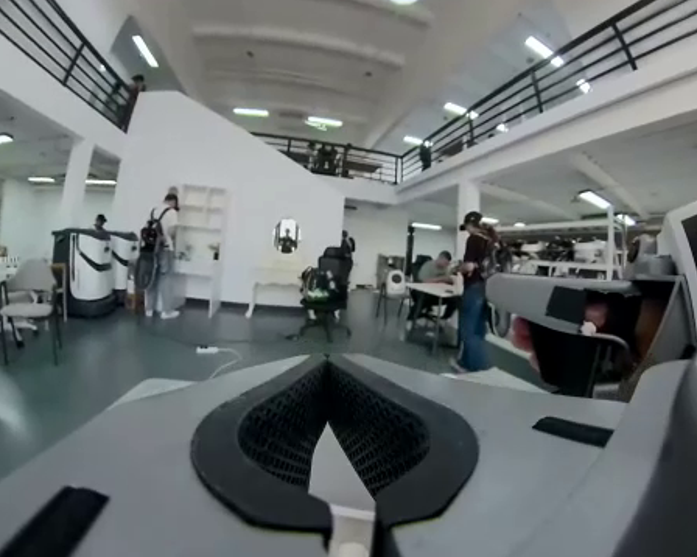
- greater camera distance (the spot at pixel (355, 283), the spot at pixel (190, 266)): the spot at pixel (355, 283)
- Euclidean the spot at pixel (190, 266)–the spot at pixel (173, 97): 2.81 metres
- camera range to the spot at pixel (126, 344): 1.64 metres
- extra camera distance the spot at pixel (165, 187) compared to the spot at pixel (181, 346): 0.76 metres
- the spot at pixel (237, 243) camera range: 3.19 metres
- spatial distance the spot at pixel (165, 187) to the spot at pixel (126, 344): 2.34 metres
